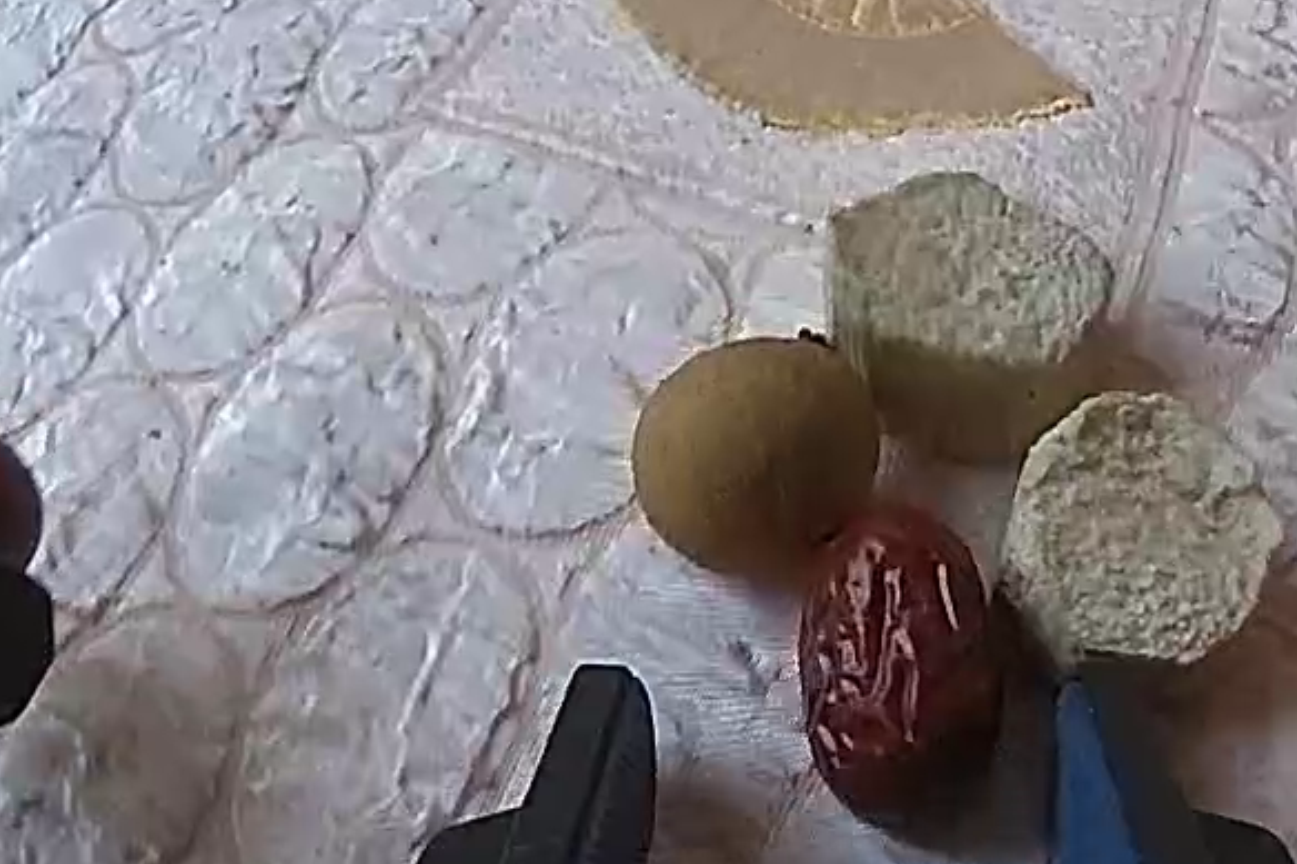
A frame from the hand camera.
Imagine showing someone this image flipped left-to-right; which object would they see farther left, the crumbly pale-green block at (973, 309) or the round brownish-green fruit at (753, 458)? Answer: the crumbly pale-green block
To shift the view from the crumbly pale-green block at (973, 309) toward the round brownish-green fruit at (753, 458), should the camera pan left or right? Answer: left
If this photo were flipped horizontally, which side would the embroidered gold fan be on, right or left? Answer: left
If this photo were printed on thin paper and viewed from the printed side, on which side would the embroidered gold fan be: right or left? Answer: right
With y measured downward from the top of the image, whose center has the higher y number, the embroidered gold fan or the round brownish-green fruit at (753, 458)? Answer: the round brownish-green fruit
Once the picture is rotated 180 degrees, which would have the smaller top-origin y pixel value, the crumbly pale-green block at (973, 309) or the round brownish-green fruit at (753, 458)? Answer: the round brownish-green fruit
